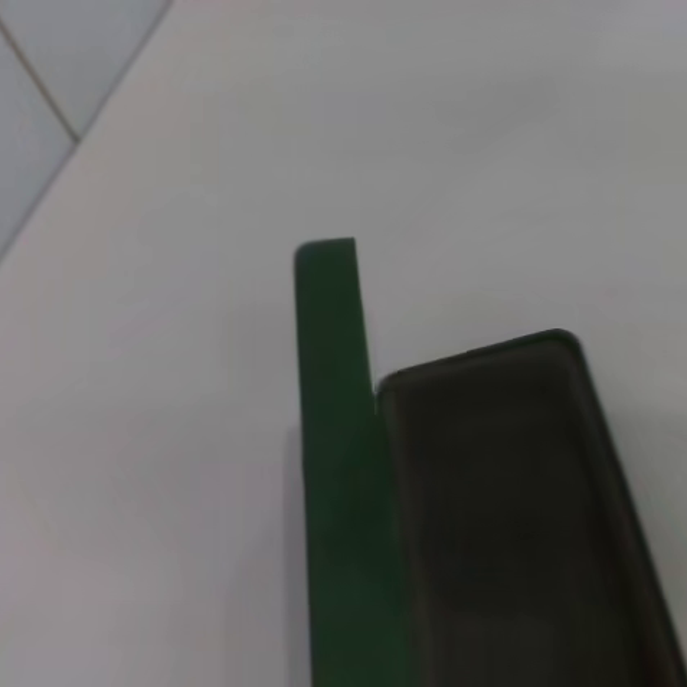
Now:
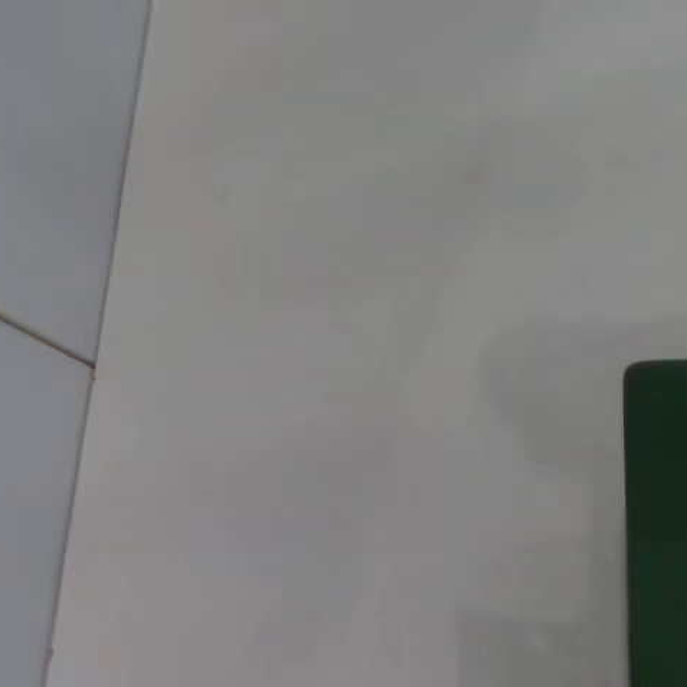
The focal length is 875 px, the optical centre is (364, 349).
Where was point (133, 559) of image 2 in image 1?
[48, 322]
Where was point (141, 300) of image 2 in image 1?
[155, 101]
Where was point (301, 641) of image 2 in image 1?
[195, 440]
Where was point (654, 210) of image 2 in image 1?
out of view
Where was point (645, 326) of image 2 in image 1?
[653, 265]
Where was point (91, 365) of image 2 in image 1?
[79, 140]
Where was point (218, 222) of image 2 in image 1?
[262, 59]
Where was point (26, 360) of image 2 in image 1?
[21, 96]
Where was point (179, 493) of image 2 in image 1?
[122, 278]
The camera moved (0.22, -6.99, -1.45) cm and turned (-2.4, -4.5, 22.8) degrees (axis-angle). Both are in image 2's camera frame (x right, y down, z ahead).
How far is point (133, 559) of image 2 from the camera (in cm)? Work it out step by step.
Match in image 1: (48, 322)
Lens distortion: small
Without the rotation = (48, 322) rotated by (2.4, 4.5, -22.8) degrees = (129, 396)
Parallax in y = 396 - 559 = -163 px
Pixels from centre = 396 - 349 = 47 px
Depth = (focal length · move down - pixels from centre · move ahead) / parallax = (875 · (-6.99) - 47 · (-1.45)) / (-163) = (-6116.25 - (-68.15)) / (-163) = -6048.1 / (-163) = 37.1 cm
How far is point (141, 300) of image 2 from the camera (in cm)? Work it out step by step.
Match in image 1: (155, 101)
Lens distortion: small
Without the rotation = (155, 101) rotated by (2.4, 4.5, -22.8) degrees = (137, 154)
Parallax in y = 154 - 300 = -146 px
Pixels from centre = 154 - 349 = -195 px
Depth = (focal length · move down - pixels from centre · move ahead) / parallax = (875 · (-6.99) - (-195) · (-1.45)) / (-146) = (-6116.25 - 282.75) / (-146) = -6399 / (-146) = 43.8 cm
